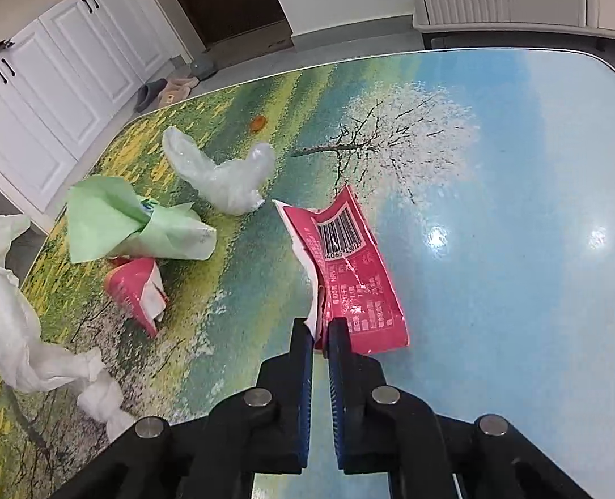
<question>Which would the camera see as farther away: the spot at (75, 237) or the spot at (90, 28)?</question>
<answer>The spot at (90, 28), it's more distant.</answer>
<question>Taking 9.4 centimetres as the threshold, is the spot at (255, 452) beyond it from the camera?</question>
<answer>No.</answer>
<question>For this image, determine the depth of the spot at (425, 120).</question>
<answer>Roughly 20.7 centimetres from the viewpoint.</answer>
